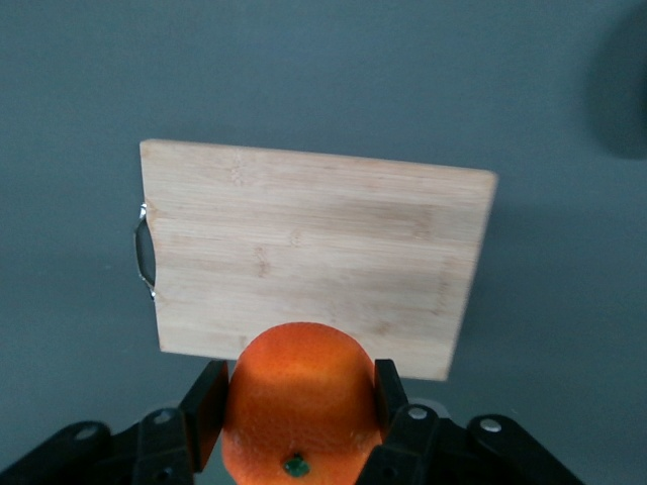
Does the board @ column 314, row 258 fall at a range of less than 8 inches from the camera? -> No
What's the difference between how far the spot at pixel column 400, row 168 is and how far the orange @ column 298, row 399 is from the camera? -> Approximately 8.6 inches
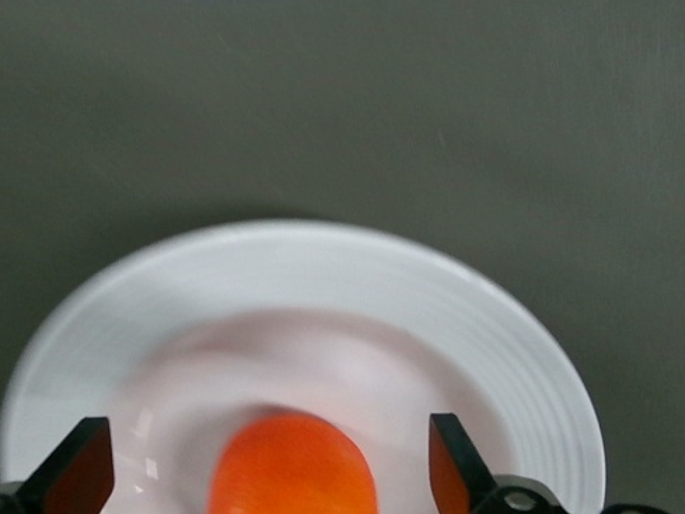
Does the orange @ column 290, row 492 fall at a range of less than 10 inches from the camera? -> Yes
What's the difference between how far the spot at pixel column 510, row 460 is and how far the spot at pixel column 531, row 331 is from the camera? -> Approximately 1.1 inches
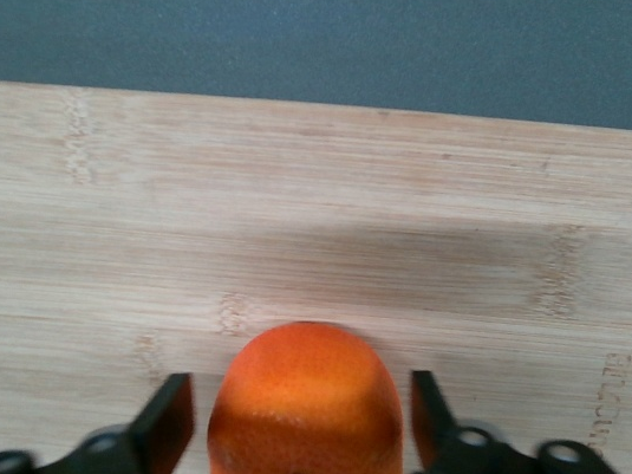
Does the orange @ column 305, row 420 fall at a range of less than 3 inches from the camera? -> No
